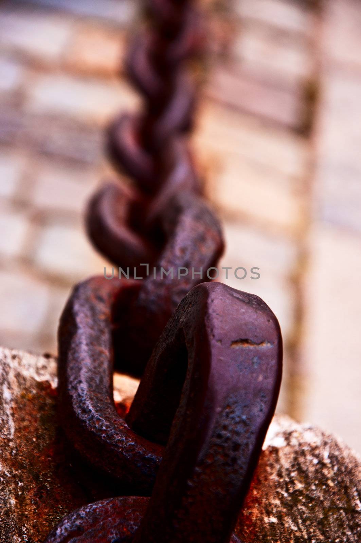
* **distance camera to the paving stone at column 79, row 97:** 1.45 m
